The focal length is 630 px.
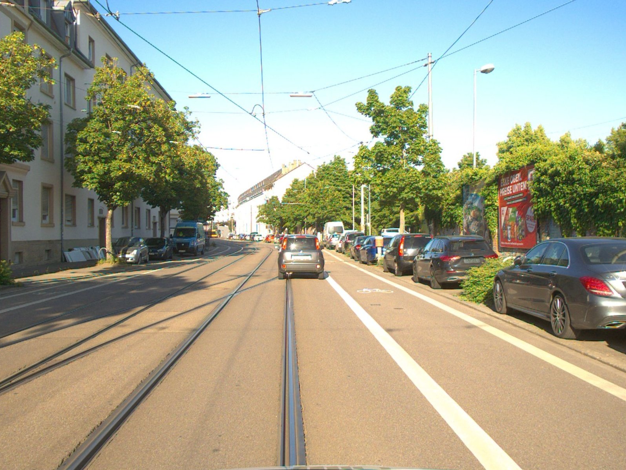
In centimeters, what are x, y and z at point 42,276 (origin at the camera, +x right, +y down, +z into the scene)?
(-1099, 162, 2557)

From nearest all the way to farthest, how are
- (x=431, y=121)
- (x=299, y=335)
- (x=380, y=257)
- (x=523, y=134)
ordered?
(x=299, y=335)
(x=380, y=257)
(x=431, y=121)
(x=523, y=134)

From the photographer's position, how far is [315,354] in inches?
323

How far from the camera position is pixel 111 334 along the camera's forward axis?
393 inches

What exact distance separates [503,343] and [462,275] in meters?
8.05

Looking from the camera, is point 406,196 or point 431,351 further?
point 406,196

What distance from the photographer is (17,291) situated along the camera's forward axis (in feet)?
61.7

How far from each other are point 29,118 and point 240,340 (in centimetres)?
1373

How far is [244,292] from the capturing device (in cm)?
1696

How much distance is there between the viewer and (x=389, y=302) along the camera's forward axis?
14.3 meters

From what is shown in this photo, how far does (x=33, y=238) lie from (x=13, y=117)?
11569 mm

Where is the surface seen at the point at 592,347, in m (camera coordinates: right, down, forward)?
(3.78, 1.45, 8.58)

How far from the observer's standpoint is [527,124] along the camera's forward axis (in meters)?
79.2

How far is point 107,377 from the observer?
6.91 metres

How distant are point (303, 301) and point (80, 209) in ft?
84.1

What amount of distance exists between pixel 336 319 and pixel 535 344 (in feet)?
12.4

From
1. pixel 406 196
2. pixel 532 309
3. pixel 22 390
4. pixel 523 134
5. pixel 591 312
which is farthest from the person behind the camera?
pixel 523 134

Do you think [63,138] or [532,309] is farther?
[63,138]

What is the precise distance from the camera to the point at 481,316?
1197 cm

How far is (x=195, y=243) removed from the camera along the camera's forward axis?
48.6 m

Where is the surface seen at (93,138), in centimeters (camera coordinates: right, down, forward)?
(-1057, -442, 3037)

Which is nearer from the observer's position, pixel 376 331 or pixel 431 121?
pixel 376 331

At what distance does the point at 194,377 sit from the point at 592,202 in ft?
41.8
